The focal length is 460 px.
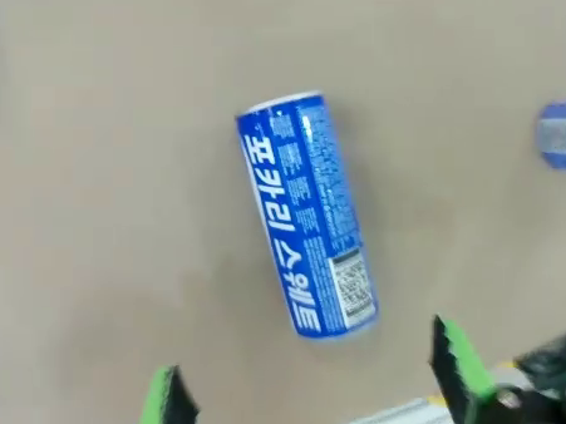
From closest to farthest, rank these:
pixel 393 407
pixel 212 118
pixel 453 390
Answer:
1. pixel 453 390
2. pixel 212 118
3. pixel 393 407

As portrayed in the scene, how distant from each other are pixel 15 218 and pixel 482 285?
0.325 meters

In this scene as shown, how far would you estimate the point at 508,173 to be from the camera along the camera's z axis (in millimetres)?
292

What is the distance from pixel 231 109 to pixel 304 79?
4.8 centimetres

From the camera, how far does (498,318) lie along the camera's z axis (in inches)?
12.01

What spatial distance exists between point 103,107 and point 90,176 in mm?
44

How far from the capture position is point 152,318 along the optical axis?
11.21 inches

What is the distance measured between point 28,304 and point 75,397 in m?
0.076

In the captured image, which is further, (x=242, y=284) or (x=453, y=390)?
(x=242, y=284)

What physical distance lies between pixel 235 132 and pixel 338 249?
0.096 meters

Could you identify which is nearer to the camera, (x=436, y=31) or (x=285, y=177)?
(x=285, y=177)

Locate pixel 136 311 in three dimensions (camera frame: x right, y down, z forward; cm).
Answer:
(-9.6, 6.5, 28.3)

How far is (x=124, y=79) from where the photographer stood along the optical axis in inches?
10.36

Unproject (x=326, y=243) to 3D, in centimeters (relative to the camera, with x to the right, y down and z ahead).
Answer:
(2.3, 1.7, 23.6)

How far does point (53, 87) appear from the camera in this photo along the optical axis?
10.19 inches

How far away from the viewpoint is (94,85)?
10.30 inches

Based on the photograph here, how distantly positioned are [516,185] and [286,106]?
0.589ft

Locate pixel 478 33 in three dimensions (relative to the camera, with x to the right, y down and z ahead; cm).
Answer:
(13.4, -12.4, 27.8)

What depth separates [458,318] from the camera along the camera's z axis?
30.2cm

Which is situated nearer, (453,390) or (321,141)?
(453,390)

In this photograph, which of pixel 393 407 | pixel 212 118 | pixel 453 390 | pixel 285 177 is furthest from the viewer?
pixel 393 407

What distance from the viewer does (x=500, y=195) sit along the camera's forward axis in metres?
0.293

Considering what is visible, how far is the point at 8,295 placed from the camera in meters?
0.274
